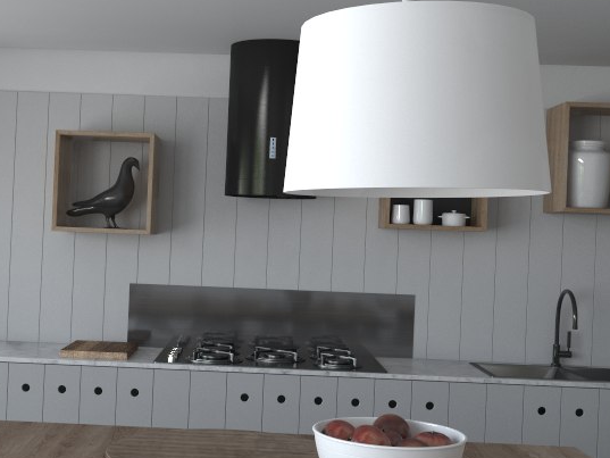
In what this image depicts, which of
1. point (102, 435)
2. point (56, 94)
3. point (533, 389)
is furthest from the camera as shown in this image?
point (56, 94)

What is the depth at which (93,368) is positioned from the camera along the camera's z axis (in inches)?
163

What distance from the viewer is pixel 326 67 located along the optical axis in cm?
162

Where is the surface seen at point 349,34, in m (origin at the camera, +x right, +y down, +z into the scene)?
(0.07, -0.31, 1.60)

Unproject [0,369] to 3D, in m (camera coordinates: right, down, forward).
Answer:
(-1.27, 0.59, 4.12)

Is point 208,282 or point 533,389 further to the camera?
point 208,282

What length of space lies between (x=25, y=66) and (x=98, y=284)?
110cm

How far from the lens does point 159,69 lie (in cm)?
473

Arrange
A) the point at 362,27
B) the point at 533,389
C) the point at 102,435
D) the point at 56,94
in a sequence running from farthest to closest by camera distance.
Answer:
the point at 56,94, the point at 533,389, the point at 102,435, the point at 362,27

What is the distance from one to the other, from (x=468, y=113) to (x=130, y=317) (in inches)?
133

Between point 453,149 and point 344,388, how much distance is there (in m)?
2.76

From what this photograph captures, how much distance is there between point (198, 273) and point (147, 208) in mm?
473

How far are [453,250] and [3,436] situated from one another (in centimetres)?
269

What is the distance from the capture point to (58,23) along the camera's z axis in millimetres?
4096

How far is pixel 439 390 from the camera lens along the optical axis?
4210mm

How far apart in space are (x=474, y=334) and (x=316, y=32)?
3326 mm

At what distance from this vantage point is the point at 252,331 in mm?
4739

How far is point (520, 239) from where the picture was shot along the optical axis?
480 cm

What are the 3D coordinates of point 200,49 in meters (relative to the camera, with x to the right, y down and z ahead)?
(-0.49, -0.83, 4.63)

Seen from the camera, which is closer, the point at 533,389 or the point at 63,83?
the point at 533,389

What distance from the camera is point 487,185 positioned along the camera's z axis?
1552 millimetres

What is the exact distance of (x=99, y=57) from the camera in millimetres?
4720

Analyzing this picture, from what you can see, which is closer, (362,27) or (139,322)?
(362,27)
